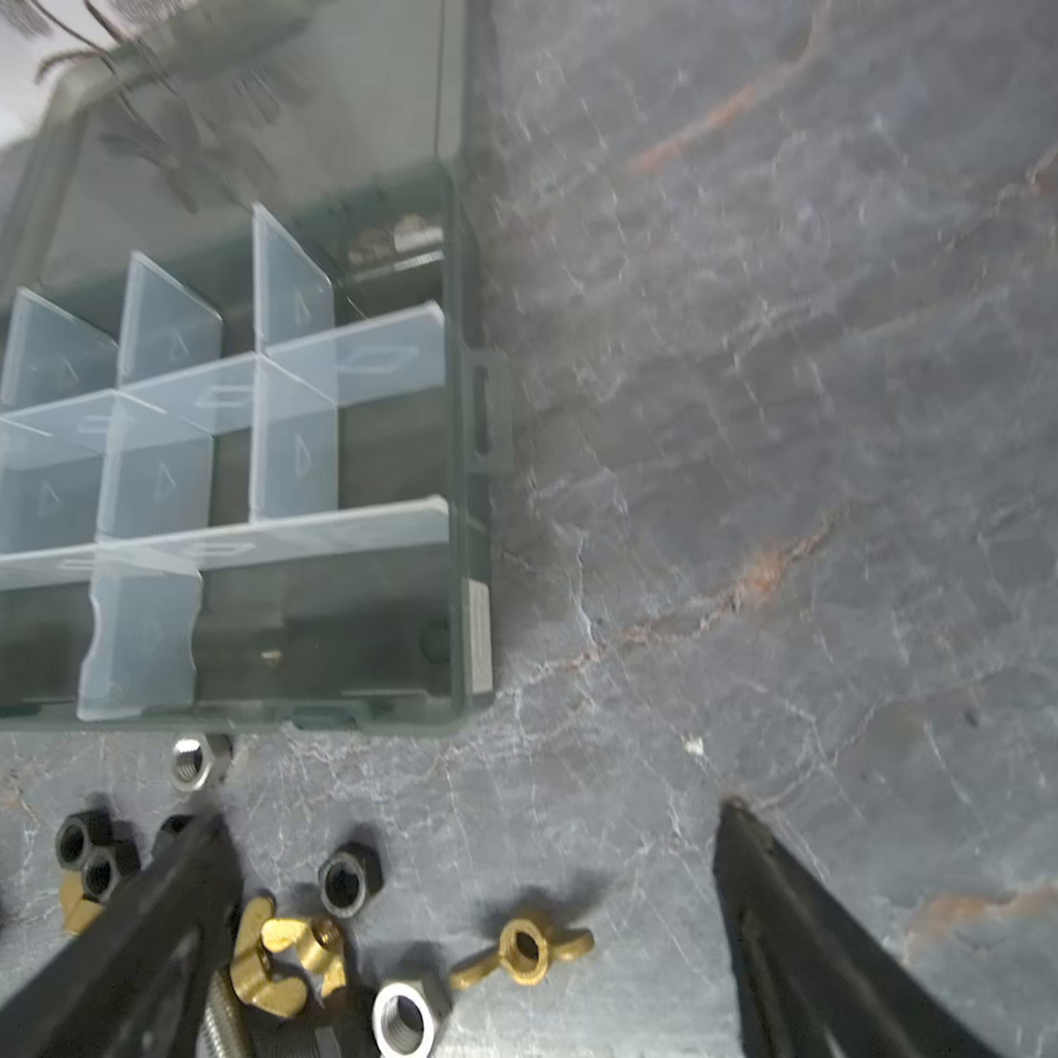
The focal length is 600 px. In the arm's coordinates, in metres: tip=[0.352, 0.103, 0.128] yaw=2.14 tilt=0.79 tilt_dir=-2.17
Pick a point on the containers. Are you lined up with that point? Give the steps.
Containers: at (187, 477)
Where the gripper would land if lowered vertically: (604, 763)
Offset right in the image: about -0.188 m
Offset up in the image: about 0.113 m
Image right, in the arm's axes = (cos(yaw), sin(yaw)) = (cos(2.14), sin(2.14)) = (-0.539, 0.842)
Image up, in the arm's axes = (-sin(yaw), cos(yaw)) = (-0.842, -0.539)
Move = offset right * image right + offset up * image up = -0.188 * (-0.539, 0.842) + 0.113 * (-0.842, -0.539) = (0.006, -0.219) m
New position = tip + move = (0.352, 0.103) + (0.006, -0.219) = (0.358, -0.116) m
Length of the move = sqrt(0.006^2 + (-0.219)^2) = 0.219 m
Lined up (within 0.02 m)? 0.219 >= 0.02, so no
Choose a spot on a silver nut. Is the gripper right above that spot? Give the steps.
Silver nut: at (405, 1017)
Where the gripper would land if lowered vertically: (604, 763)
Offset right in the image: about -0.075 m
Offset up in the image: about -0.085 m
Image right, in the arm's axes = (cos(yaw), sin(yaw)) = (cos(2.14), sin(2.14)) = (-0.539, 0.842)
Image up, in the arm's axes = (-sin(yaw), cos(yaw)) = (-0.842, -0.539)
Move = offset right * image right + offset up * image up = -0.075 * (-0.539, 0.842) + (-0.085) * (-0.842, -0.539) = (0.112, -0.017) m
New position = tip + move = (0.352, 0.103) + (0.112, -0.017) = (0.464, 0.086) m
Length of the move = sqrt(0.112^2 + (-0.017)^2) = 0.113 m
Lined up (within 0.02 m)? 0.113 >= 0.02, so no
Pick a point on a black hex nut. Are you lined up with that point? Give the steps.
Black hex nut: at (350, 882)
Where the gripper would land if lowered vertically: (604, 763)
Offset right in the image: about -0.098 m
Offset up in the image: about -0.046 m
Image right, in the arm's axes = (cos(yaw), sin(yaw)) = (cos(2.14), sin(2.14)) = (-0.539, 0.842)
Image up, in the arm's axes = (-sin(yaw), cos(yaw)) = (-0.842, -0.539)
Move = offset right * image right + offset up * image up = -0.098 * (-0.539, 0.842) + (-0.046) * (-0.842, -0.539) = (0.092, -0.058) m
New position = tip + move = (0.352, 0.103) + (0.092, -0.058) = (0.444, 0.045) m
Length of the move = sqrt(0.092^2 + (-0.058)^2) = 0.109 m
Lined up (within 0.02 m)? 0.109 >= 0.02, so no
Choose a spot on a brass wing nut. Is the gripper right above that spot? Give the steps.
Brass wing nut: at (524, 949)
Where the gripper would land if lowered vertically: (604, 763)
Offset right in the image: about -0.029 m
Offset up in the image: about -0.057 m
Image right, in the arm's axes = (cos(yaw), sin(yaw)) = (cos(2.14), sin(2.14)) = (-0.539, 0.842)
Image up, in the arm's axes = (-sin(yaw), cos(yaw)) = (-0.842, -0.539)
Move = offset right * image right + offset up * image up = -0.029 * (-0.539, 0.842) + (-0.057) * (-0.842, -0.539) = (0.064, 0.006) m
New position = tip + move = (0.352, 0.103) + (0.064, 0.006) = (0.416, 0.109) m
Length of the move = sqrt(0.064^2 + 0.006^2) = 0.064 m
Lined up (within 0.02 m)? 0.064 >= 0.02, so no
